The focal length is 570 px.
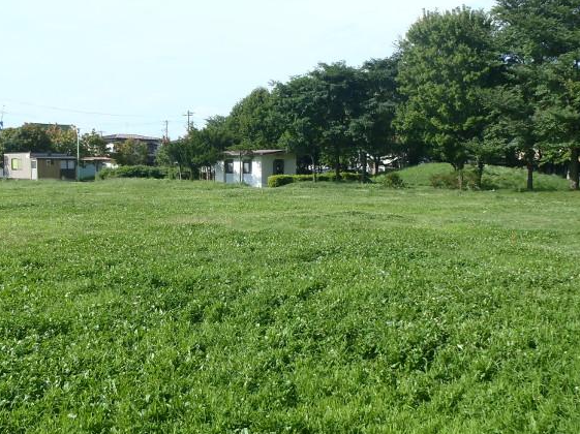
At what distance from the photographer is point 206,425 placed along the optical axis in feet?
14.7

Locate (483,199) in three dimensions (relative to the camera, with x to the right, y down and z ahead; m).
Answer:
(9.80, -0.88, 29.33)

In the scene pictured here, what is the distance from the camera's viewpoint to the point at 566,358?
5.72 metres

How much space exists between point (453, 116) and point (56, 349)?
1488 inches

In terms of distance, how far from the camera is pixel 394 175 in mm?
44873

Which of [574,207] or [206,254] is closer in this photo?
[206,254]

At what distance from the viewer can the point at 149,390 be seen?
504cm

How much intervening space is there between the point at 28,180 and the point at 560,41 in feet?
155

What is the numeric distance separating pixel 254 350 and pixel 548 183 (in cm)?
4021

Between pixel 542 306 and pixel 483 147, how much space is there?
31.7 m

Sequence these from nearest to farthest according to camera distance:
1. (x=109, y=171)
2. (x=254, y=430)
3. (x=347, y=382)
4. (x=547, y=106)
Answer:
(x=254, y=430) < (x=347, y=382) < (x=547, y=106) < (x=109, y=171)

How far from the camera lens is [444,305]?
7.41m

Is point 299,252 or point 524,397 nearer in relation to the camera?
point 524,397

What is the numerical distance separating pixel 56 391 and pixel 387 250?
7478 mm

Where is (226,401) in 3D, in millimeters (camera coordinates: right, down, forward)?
(-545, 1585, 4861)

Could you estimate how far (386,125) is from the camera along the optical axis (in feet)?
158

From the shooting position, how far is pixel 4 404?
4.68 meters

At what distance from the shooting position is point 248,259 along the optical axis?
10.0 metres

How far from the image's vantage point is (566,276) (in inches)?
360

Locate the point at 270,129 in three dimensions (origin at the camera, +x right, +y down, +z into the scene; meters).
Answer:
(-1.95, -8.55, 55.20)

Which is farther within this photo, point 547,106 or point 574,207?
point 547,106

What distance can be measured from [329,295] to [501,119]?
1282 inches

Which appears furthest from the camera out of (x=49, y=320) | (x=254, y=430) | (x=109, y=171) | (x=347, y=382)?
(x=109, y=171)
